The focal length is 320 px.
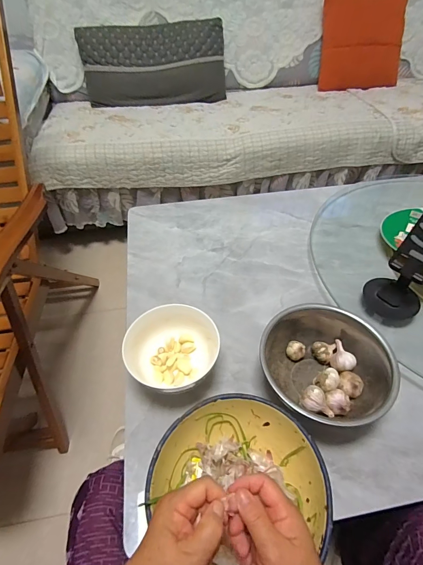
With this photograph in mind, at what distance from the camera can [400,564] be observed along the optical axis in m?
0.38

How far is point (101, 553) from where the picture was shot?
371mm

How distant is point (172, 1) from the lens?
147.8 centimetres

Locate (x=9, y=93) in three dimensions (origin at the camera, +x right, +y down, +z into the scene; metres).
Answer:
(-0.530, -0.497, 0.835)

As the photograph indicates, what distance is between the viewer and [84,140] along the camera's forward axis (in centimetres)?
118.2

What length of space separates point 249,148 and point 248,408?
1.02m

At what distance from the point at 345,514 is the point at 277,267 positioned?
1.390 feet

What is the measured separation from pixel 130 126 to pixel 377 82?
1258 millimetres

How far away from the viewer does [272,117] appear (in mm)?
1301

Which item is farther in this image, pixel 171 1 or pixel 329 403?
pixel 171 1

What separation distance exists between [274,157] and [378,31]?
2.969 ft

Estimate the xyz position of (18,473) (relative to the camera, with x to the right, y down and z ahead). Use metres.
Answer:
(-0.500, 0.494, 0.821)

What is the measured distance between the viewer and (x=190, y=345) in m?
0.52

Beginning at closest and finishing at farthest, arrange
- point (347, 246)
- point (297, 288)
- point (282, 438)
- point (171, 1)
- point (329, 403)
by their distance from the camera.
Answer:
point (282, 438)
point (329, 403)
point (297, 288)
point (347, 246)
point (171, 1)

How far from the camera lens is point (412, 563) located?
37.2cm

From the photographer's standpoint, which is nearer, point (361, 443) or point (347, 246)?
point (361, 443)

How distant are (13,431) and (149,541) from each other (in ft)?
2.42

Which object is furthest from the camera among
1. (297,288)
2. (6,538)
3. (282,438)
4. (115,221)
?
(115,221)

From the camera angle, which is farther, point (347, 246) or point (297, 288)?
point (347, 246)

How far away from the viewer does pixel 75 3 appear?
56.09 inches

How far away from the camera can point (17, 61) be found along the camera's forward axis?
4.560ft

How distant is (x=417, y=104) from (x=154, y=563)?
1.77 meters

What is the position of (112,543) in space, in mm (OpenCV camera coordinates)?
(-117, 309, 376)
